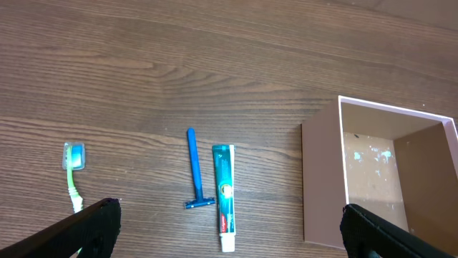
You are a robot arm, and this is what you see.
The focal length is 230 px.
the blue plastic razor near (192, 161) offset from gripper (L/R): 5.3 cm left
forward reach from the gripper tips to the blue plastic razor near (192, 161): 20.4 cm
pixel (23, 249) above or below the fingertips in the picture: below
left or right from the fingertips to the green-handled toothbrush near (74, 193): left
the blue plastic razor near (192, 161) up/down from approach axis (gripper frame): 11.2 cm down
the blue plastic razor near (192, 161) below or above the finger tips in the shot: above
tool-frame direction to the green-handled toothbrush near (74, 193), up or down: down
